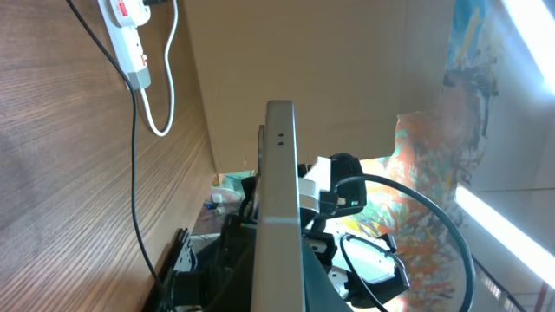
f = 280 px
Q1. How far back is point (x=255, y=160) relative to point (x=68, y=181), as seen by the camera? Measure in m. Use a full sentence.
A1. Along the optical axis, point (x=255, y=160) is offset behind point (x=68, y=181) by 0.668 meters.

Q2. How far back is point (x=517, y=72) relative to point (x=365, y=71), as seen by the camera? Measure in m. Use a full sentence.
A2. Along the optical axis, point (x=517, y=72) is offset behind point (x=365, y=71) by 1.482 meters.

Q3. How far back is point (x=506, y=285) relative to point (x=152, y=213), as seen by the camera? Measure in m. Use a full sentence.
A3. Along the optical axis, point (x=506, y=285) is offset behind point (x=152, y=213) by 2.072 meters.

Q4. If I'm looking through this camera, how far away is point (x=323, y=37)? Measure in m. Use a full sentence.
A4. The picture puts point (x=323, y=37) at a depth of 0.829 meters.

